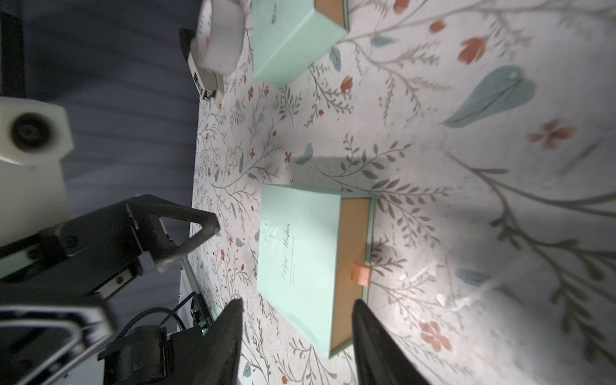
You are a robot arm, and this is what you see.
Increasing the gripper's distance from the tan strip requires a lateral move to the left.
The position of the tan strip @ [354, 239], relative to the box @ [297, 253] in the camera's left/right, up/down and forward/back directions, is 35 mm right, 13 mm up and 16 mm back.
